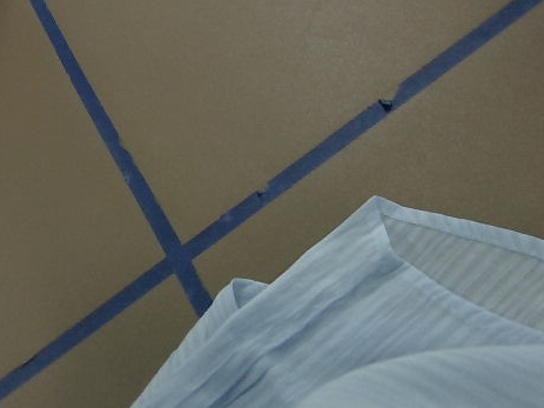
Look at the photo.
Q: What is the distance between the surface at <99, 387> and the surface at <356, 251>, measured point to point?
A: 13.7 cm
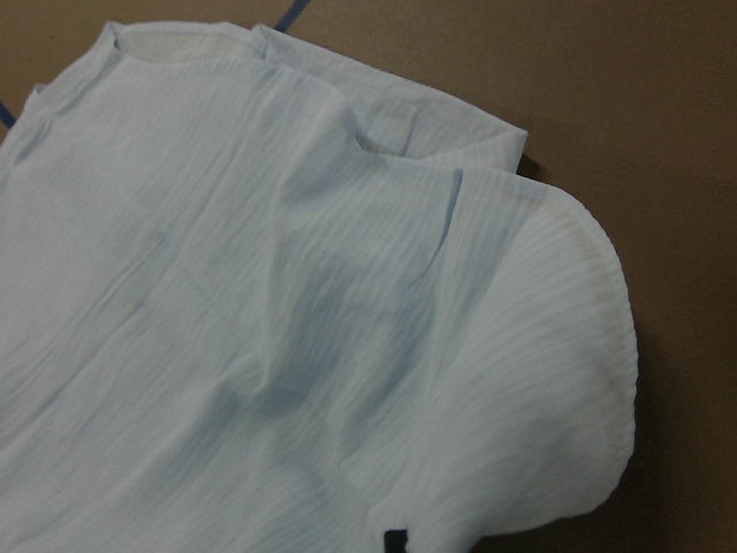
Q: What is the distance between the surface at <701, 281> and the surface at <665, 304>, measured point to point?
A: 2.1 cm
